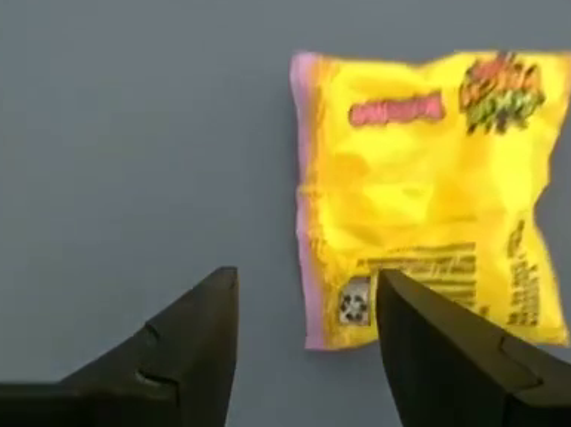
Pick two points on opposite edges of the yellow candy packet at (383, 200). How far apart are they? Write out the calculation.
Physical size ≈ 5.9 cm
Endpoints: (298, 201), (537, 199)
Apparent size = √((537 - 298)² + (201 - 199)²) = 239 px
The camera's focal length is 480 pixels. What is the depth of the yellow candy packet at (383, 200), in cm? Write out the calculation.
Depth = focal length × physical size / apparent size = 480 × 5.9 / 239 = 11.8 cm
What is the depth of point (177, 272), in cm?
13.6
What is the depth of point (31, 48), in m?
0.149
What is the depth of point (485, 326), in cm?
7.7
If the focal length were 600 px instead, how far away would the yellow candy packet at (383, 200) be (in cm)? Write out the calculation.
Depth = focal length × physical size / apparent size = 600 × 5.9 / 239 = 14.8 cm
